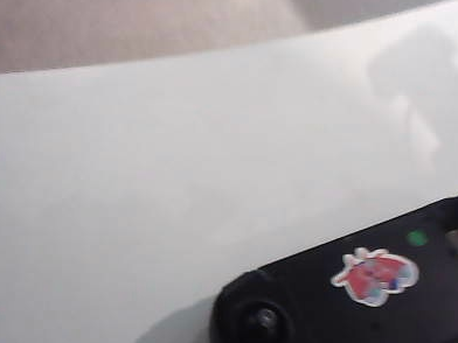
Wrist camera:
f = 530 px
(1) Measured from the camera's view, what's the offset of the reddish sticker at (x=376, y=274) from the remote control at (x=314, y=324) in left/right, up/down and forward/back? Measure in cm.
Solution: 3.9 to the right / 2.5 up / 2.2 forward
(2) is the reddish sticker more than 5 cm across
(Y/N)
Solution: N
